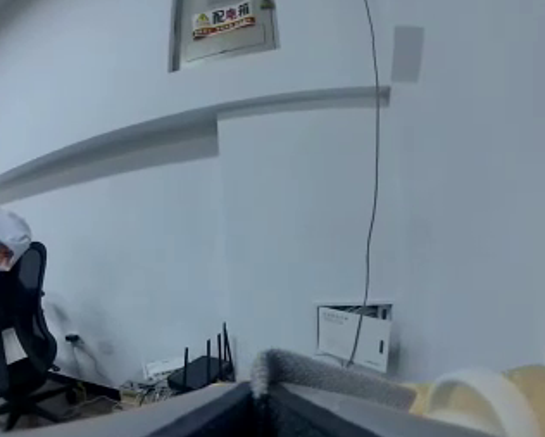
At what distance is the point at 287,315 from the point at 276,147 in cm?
65.1

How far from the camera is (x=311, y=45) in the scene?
922 millimetres

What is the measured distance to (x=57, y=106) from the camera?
113.6 cm

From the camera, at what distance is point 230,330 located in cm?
100.8

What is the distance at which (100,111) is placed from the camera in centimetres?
107.6

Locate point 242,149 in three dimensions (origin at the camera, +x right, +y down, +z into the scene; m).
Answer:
(-0.116, -0.271, 1.008)

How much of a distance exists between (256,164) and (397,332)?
33.04 inches

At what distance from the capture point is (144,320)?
3.840 feet

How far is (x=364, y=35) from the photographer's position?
34.91 inches

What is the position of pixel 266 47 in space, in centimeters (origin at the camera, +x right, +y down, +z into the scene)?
(-1.8, -70.7, 99.7)

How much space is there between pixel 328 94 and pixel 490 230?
2.334 feet

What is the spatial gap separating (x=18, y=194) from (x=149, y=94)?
1.314 meters

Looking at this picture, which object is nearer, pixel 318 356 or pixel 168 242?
pixel 318 356

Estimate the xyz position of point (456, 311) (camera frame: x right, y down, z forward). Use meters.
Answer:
(0.530, 0.250, 0.629)

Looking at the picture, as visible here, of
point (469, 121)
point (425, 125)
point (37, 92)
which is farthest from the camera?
point (37, 92)

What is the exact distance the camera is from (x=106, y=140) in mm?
1153

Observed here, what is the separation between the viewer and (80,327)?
124.6 centimetres

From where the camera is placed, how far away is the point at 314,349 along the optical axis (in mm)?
955

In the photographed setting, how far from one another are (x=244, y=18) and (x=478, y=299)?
1325 mm

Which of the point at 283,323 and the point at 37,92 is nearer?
the point at 283,323

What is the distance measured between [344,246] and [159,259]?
839 millimetres

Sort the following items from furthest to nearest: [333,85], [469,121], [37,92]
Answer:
[37,92] → [333,85] → [469,121]

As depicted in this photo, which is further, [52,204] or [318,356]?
[52,204]
